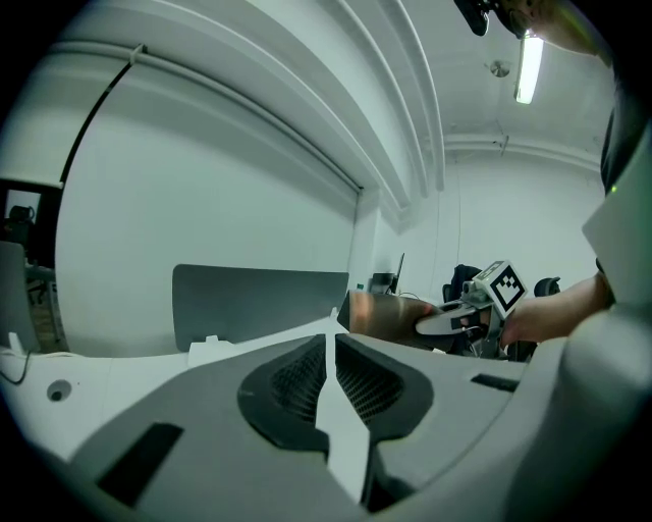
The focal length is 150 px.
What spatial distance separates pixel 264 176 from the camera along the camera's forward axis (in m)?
0.678

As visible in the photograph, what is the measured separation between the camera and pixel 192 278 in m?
0.300

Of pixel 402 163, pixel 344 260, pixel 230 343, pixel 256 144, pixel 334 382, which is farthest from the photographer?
pixel 402 163

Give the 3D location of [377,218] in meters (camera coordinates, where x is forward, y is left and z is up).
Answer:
(1.304, -0.450, 0.370)

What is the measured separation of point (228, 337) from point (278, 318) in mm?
193

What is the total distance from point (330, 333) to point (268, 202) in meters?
0.690

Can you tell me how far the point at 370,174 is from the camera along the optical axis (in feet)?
3.748

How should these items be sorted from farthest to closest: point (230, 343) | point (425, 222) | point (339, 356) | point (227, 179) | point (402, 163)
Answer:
point (425, 222) → point (402, 163) → point (227, 179) → point (230, 343) → point (339, 356)

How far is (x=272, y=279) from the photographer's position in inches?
19.55

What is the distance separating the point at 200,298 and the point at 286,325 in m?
0.353

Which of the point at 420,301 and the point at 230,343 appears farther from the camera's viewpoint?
the point at 230,343

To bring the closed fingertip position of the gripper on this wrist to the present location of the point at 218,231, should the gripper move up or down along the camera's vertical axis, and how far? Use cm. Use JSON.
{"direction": "up", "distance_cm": 17.2}

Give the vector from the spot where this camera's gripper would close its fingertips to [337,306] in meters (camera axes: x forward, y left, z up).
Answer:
(0.760, -0.056, -0.213)

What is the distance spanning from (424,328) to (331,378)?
0.990 ft

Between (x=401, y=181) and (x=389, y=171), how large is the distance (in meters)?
0.299

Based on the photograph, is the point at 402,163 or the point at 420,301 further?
the point at 402,163

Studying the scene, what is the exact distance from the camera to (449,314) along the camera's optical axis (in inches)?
7.85

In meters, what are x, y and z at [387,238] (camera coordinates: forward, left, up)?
(1.673, -0.692, 0.254)

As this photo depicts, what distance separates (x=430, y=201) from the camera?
1900mm

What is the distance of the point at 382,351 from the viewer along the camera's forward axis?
6.9 cm

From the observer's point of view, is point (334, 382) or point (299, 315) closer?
point (334, 382)

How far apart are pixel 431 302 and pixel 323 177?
68.59 inches

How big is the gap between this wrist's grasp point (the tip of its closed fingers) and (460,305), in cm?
25.8

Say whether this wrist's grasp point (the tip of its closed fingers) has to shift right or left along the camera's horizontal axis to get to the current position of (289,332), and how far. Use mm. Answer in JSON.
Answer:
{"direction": "left", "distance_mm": 157}

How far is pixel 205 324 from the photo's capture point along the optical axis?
33.3 centimetres

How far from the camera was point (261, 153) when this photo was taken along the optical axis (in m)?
0.638

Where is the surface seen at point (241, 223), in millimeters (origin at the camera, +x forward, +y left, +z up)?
(632, 380, 165)
